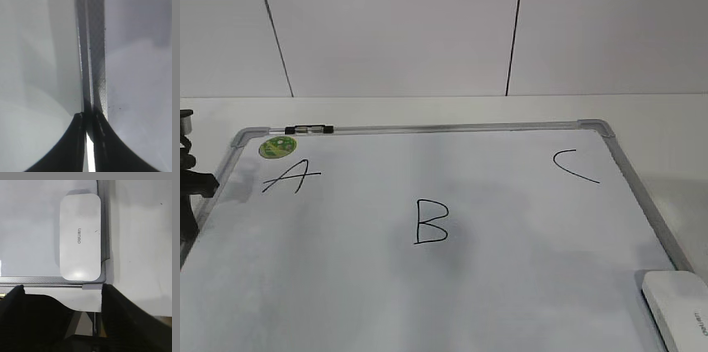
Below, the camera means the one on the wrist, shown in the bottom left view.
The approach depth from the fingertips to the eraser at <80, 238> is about 0.143 metres.
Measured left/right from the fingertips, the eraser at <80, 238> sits 0.029 metres right.
